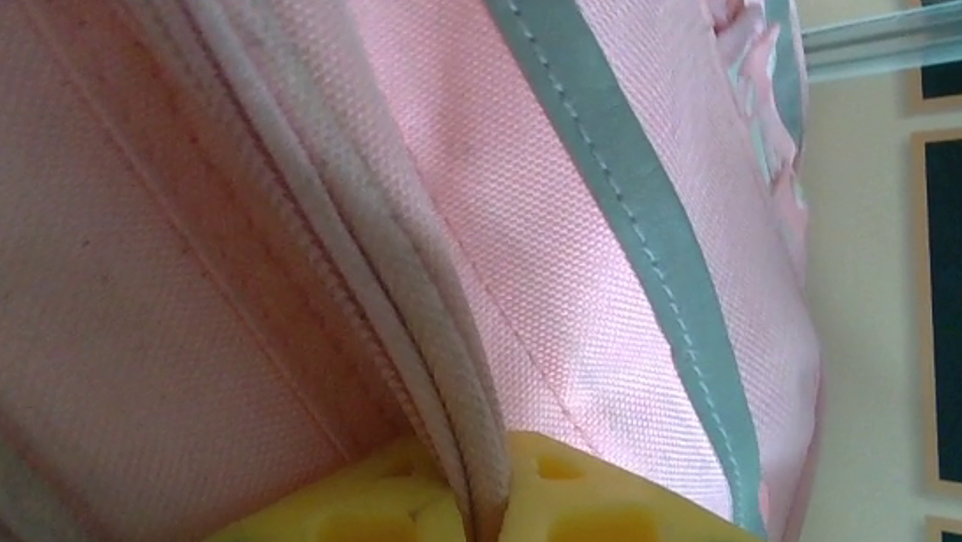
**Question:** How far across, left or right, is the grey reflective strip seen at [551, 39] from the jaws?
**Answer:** right by 12 millimeters

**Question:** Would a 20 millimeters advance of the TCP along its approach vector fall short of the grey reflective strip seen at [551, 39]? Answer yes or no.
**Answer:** yes

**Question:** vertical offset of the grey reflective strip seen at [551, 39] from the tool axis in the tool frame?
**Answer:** up by 51 millimeters

